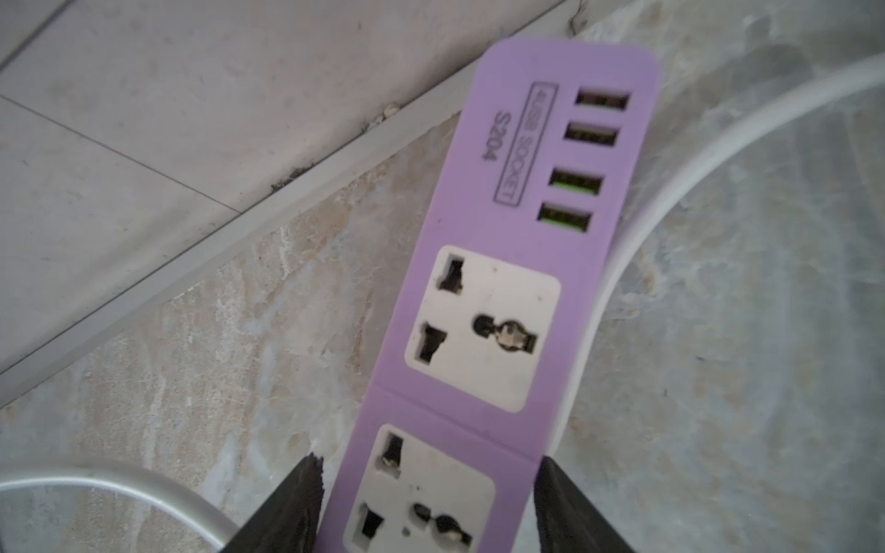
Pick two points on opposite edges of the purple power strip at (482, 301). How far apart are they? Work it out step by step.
Actual span ~ 4.9 cm
Endpoints: (406, 275), (582, 335)
Span in pixels = sqrt((582 - 406)**2 + (335 - 275)**2) = 186 px
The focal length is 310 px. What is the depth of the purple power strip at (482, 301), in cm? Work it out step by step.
Distance = focal length * actual span / span in pixels = 310 * 4.9 / 186 = 8.2 cm
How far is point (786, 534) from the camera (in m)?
0.092
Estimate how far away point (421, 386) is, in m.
0.085
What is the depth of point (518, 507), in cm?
7.7
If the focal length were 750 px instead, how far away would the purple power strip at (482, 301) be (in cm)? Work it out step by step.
Distance = focal length * actual span / span in pixels = 750 * 4.9 / 186 = 19.8 cm
